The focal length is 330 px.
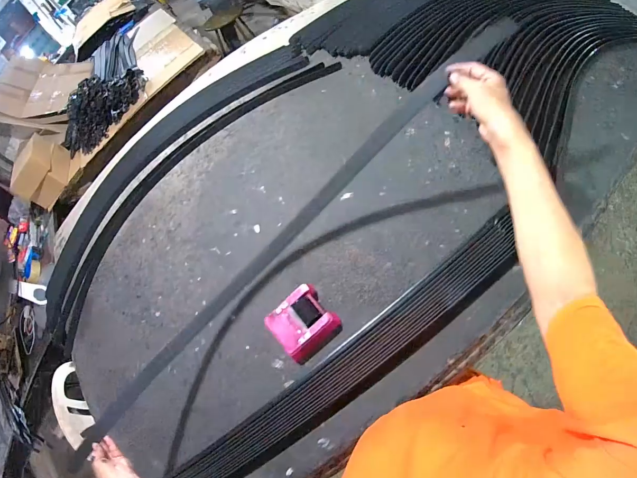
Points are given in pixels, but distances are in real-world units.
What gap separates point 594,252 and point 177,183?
1748 mm

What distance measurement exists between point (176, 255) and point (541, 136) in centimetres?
89.8

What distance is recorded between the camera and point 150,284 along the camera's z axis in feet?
2.454

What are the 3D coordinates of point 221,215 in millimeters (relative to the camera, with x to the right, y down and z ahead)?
(-233, -59, 758)

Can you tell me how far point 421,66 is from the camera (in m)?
0.742

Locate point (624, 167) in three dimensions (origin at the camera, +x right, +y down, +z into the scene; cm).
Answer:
(71.9, -20.3, 51.1)

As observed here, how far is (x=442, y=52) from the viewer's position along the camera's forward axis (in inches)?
28.91

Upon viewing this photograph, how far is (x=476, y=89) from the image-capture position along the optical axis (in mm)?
358

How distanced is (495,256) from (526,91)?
1.508ft

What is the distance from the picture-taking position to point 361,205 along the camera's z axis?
0.659 meters

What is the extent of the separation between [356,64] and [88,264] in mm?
1010

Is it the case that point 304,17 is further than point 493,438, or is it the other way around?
point 304,17

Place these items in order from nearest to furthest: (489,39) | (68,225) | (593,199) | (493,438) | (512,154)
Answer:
(493,438) < (512,154) < (593,199) < (489,39) < (68,225)

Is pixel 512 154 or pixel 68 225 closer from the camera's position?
pixel 512 154

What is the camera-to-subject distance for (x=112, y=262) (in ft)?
2.703

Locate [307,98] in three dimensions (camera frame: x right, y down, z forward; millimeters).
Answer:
(-41, -382, 831)

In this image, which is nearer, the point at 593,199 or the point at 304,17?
the point at 593,199

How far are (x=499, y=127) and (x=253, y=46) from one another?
101.5 centimetres

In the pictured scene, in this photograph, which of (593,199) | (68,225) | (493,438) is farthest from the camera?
(68,225)

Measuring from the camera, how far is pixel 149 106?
120.8 cm

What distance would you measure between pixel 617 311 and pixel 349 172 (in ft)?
4.927

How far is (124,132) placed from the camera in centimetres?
118.8

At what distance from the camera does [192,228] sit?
775 millimetres
